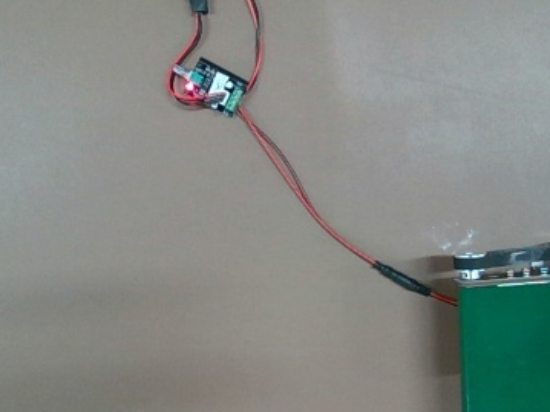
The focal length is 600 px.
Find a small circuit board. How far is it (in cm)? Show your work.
Position in the image: (216, 83)
Opposite edges: (190, 74), (240, 100)
Size in the image = √((240 − 190)² + (100 − 74)²) = 56 px
True size ≈ 5.0 cm
Distance = focal length × true size ÷ size in the image = 600 × 5.0 ÷ 56 = 53.6 cm
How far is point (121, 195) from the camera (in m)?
0.551
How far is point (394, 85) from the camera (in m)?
0.535
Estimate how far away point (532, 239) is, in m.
0.558
